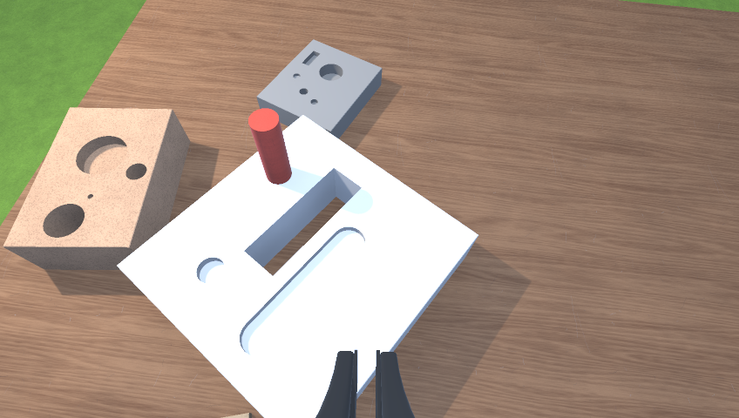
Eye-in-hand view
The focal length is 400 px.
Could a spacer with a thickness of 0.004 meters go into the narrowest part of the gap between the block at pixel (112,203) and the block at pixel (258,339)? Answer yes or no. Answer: yes
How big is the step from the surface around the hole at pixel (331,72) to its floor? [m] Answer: 0.014 meters
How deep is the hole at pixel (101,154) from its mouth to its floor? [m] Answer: 0.012 meters
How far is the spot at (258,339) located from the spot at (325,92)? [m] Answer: 0.260 meters
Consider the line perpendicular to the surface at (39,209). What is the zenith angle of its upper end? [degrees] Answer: 0 deg
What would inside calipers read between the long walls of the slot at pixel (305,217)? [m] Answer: 0.032 meters
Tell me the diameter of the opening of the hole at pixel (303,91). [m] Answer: 0.009 meters
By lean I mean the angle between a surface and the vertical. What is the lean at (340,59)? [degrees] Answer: 90 deg
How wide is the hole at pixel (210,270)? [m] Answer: 0.021 meters
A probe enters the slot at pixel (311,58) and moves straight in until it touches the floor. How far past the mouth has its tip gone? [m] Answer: 0.006 meters
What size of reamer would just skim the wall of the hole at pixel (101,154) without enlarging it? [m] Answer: 0.042 meters
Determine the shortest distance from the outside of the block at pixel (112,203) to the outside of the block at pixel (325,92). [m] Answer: 0.079 meters
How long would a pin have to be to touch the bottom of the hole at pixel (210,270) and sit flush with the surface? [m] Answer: 0.007 meters
